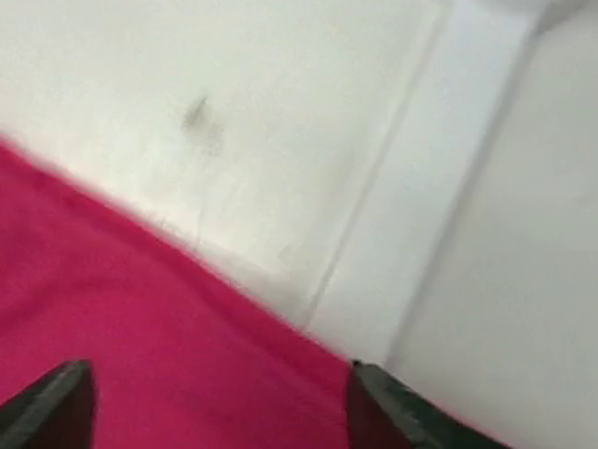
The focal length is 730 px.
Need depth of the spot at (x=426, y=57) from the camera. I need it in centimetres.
28.0 centimetres.

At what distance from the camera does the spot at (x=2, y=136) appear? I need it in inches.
10.7 inches.

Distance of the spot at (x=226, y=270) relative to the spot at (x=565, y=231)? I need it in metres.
0.128 metres.

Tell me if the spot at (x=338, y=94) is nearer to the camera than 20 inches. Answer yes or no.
Yes.

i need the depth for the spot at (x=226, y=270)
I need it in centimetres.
27.1 centimetres.

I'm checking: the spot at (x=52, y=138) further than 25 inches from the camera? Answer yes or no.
No.

